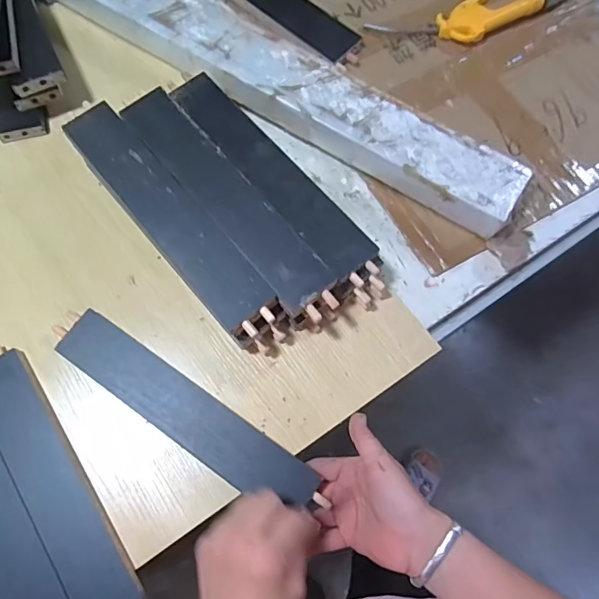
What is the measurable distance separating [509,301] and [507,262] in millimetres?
909

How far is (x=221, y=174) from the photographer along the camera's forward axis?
1.541 ft

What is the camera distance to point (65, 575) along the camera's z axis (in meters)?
0.368

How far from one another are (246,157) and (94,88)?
9.32 inches

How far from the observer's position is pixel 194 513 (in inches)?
15.99

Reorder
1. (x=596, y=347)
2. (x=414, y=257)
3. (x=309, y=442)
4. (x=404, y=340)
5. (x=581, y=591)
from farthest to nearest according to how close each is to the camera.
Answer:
(x=596, y=347) > (x=581, y=591) > (x=414, y=257) > (x=404, y=340) > (x=309, y=442)

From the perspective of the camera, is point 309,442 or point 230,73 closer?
point 309,442

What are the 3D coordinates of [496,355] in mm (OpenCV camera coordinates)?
(547, 166, 1360)

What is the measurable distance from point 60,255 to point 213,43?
305 mm

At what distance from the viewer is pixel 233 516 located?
1.171ft

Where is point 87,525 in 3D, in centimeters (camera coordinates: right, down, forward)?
(-19.3, 20.7, 38.9)

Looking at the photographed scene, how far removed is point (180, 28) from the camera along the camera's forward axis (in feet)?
1.884

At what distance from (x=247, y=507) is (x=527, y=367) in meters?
1.214

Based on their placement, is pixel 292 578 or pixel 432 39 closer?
pixel 292 578

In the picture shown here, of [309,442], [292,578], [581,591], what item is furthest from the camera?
[581,591]

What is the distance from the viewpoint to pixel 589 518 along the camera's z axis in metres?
1.255

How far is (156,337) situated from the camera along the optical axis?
471 millimetres

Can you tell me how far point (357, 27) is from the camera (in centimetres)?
65.4

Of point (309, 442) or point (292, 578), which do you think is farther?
point (309, 442)

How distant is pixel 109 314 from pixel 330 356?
23.6 cm

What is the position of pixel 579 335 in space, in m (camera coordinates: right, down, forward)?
(0.789, 0.112, 1.408)

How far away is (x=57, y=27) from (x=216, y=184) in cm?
36.6

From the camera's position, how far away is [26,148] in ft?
1.792
